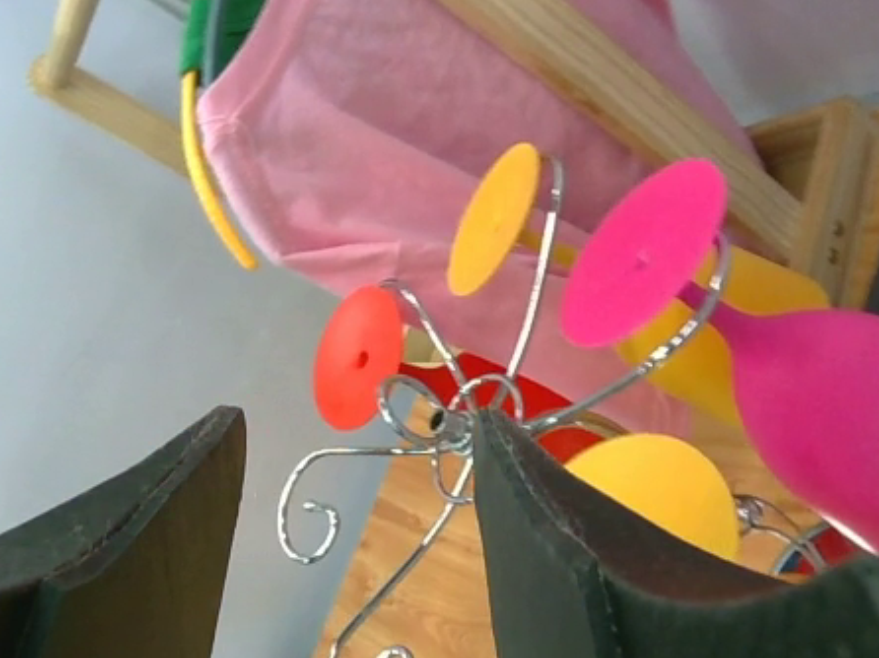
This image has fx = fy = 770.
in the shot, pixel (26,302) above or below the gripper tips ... above
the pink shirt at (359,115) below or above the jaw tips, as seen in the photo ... above
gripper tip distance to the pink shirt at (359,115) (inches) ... 12.3
